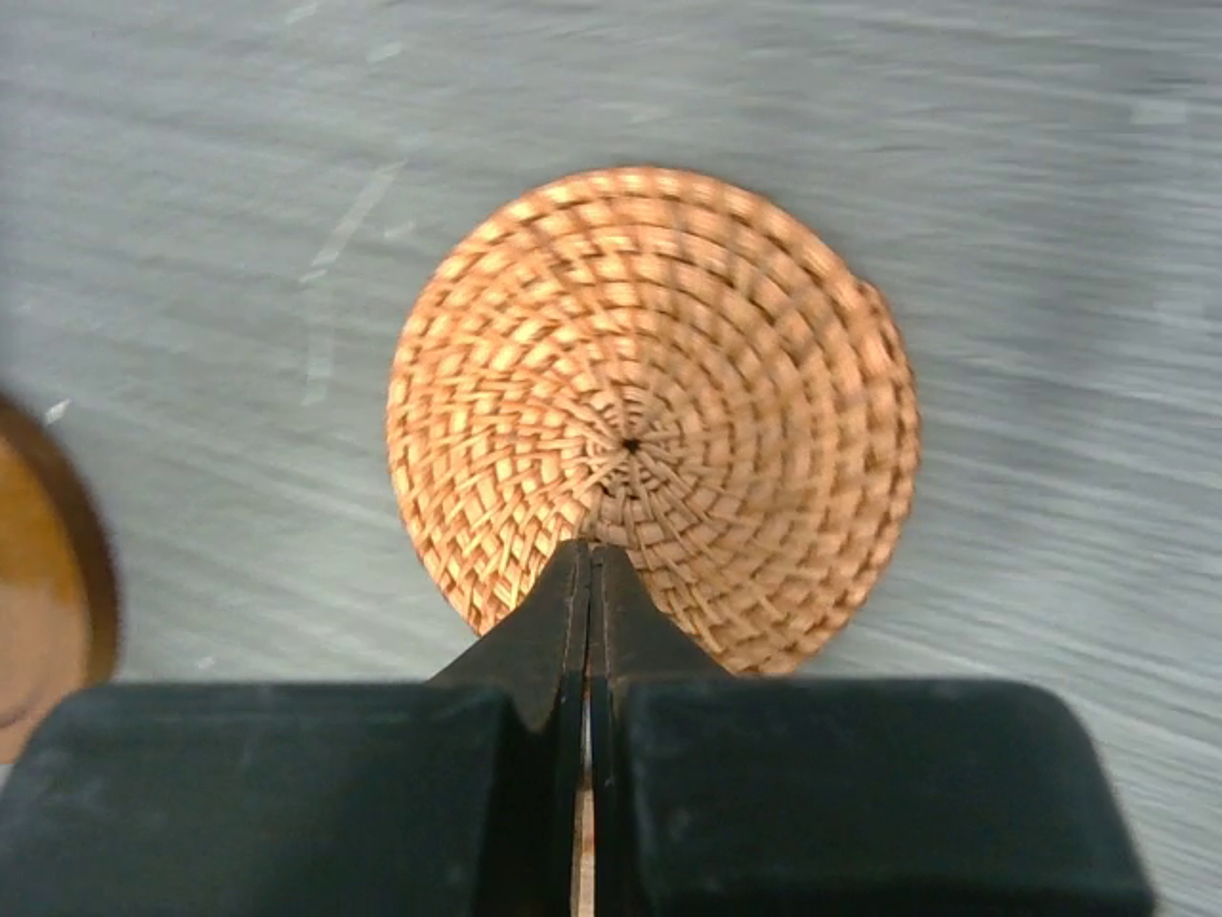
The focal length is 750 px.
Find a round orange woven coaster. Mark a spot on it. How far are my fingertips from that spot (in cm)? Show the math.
Where the fingertips would meet: at (589, 557), depth ≈ 14.9 cm
Round orange woven coaster: at (642, 363), depth ≈ 14.5 cm
Ahead = object depth - fingertip depth = 14.5 - 14.9 = -0.4 cm
Right of the fingertips ≈ 1.0 cm
Down from the fingertips ≈ -3.8 cm
Straight-line distance = sqrt(ahead^2 + right^2 + down^2) = sqrt((-0.4)^2 + 1.0^2 + (-3.8)^2) = 3.9 cm
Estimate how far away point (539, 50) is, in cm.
14.2
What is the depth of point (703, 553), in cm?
14.9
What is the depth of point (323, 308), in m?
0.166
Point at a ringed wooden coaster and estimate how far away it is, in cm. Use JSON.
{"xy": [58, 574], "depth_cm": 19.2}
